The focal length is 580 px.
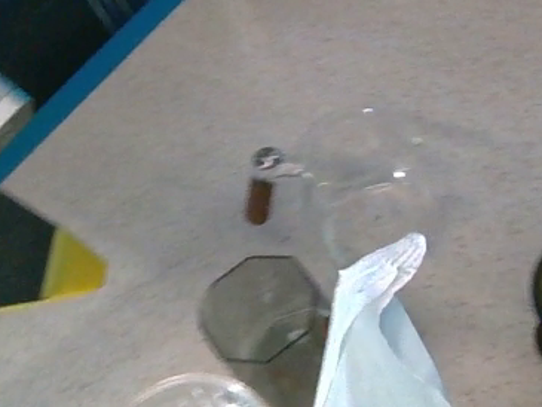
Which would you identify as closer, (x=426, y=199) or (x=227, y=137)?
(x=426, y=199)

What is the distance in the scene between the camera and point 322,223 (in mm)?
532

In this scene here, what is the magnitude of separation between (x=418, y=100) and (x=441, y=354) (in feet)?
0.888

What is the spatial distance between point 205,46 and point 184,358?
1.415ft

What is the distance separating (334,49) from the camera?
676mm

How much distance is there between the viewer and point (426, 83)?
594 mm

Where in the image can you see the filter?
(382, 346)

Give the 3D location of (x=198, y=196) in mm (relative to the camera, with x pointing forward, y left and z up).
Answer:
(606, 74, 6)

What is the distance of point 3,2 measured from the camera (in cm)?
75.2

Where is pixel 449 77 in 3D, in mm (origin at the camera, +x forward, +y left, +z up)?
(588, -180, 126)

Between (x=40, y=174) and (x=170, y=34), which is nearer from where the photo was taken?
(x=40, y=174)

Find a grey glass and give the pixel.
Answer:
(260,320)

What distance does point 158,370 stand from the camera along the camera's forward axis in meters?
0.494

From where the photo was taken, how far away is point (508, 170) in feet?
1.633

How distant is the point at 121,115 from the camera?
738 mm

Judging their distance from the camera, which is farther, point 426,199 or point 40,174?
point 40,174

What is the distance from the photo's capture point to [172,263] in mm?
562

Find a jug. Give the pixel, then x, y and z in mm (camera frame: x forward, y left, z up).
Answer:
(366, 177), at (546, -89, 24)

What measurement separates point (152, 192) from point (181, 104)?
0.132 metres

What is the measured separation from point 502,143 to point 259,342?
29.8 cm
